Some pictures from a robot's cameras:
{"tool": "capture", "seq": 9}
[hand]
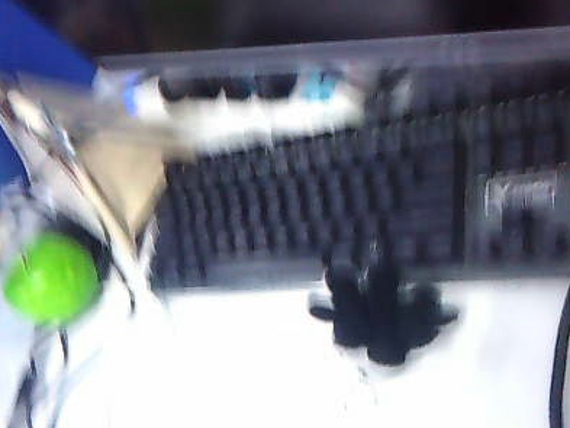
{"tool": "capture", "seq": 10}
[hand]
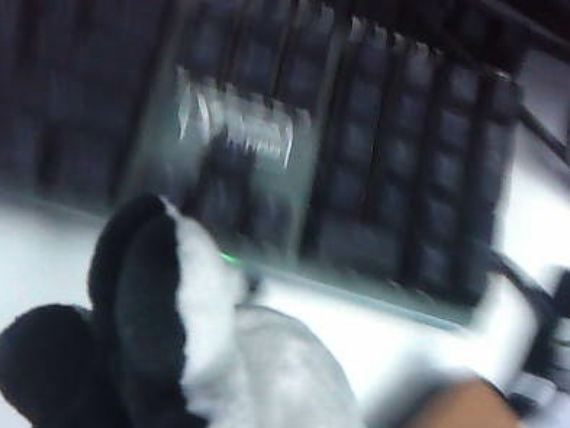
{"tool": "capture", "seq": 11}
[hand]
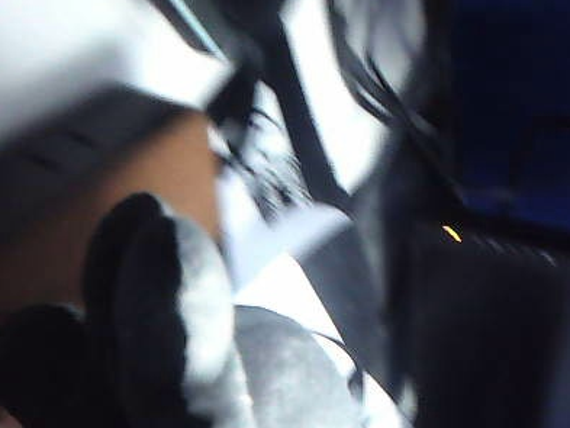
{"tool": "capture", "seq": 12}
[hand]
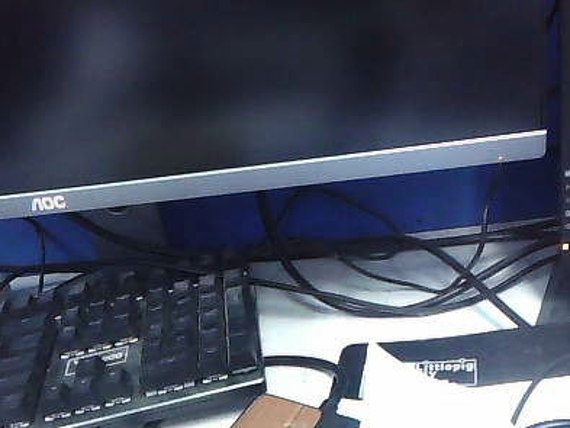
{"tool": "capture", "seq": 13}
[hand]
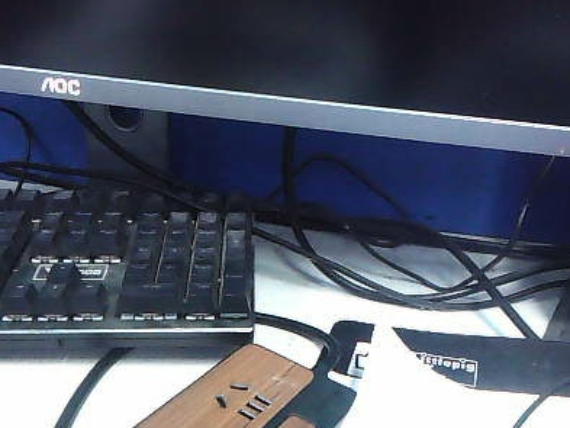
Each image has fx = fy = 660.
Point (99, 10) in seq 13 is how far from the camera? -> about 372 millimeters
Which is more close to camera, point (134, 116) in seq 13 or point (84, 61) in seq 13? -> point (84, 61) in seq 13
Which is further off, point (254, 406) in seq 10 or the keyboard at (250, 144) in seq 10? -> the keyboard at (250, 144) in seq 10
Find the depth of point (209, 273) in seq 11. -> about 93 millimeters
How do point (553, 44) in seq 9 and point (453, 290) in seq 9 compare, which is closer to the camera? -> point (553, 44) in seq 9
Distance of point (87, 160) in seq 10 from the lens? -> about 223 millimeters
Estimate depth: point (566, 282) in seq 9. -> about 404 millimeters
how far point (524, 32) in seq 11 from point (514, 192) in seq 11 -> about 131 millimeters
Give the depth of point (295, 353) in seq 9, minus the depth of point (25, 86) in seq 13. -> 95 millimeters
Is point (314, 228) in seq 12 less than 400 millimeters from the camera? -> no
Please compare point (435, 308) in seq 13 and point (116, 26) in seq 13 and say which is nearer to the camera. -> point (116, 26) in seq 13
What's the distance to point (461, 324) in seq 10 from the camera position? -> about 256 millimeters
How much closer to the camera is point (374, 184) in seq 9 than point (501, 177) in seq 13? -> 81 millimeters
